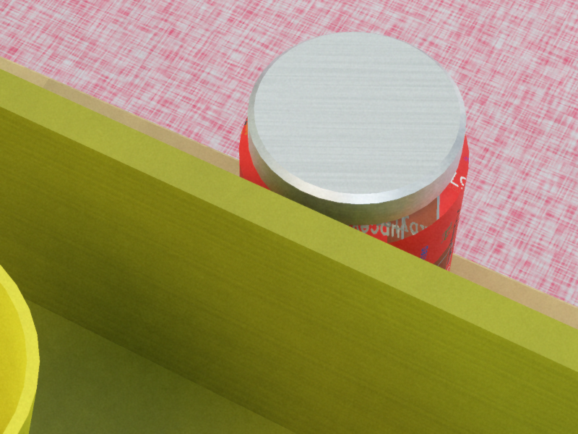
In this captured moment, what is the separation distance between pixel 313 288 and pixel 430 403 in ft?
0.17

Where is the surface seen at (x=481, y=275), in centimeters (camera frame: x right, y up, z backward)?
(7.1, -2.1, -55.4)

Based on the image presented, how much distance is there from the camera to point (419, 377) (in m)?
0.44

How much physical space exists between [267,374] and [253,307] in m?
0.04

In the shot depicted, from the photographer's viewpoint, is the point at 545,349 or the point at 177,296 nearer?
the point at 545,349

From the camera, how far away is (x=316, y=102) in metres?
0.45

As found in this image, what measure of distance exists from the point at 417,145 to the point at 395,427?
9.3 cm

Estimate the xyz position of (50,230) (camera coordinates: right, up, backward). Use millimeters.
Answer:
(-78, -4, -489)

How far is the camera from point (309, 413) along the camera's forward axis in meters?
0.50

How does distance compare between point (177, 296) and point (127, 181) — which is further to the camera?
point (177, 296)

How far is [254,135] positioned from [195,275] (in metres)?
0.05

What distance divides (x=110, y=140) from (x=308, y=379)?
4.03 inches

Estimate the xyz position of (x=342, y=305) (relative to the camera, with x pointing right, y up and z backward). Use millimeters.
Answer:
(15, -25, -431)

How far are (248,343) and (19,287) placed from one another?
0.10 metres

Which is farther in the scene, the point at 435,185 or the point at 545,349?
the point at 435,185

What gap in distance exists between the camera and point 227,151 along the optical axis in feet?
5.39

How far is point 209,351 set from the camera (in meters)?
0.50

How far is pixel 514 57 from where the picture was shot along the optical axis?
5.650 ft

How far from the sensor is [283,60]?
459 mm

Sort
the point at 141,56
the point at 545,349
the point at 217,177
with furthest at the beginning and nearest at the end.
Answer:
the point at 141,56, the point at 217,177, the point at 545,349

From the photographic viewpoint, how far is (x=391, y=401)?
18.13 inches

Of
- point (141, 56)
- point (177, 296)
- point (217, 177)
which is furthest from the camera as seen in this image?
point (141, 56)

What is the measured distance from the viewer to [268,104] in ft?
1.48
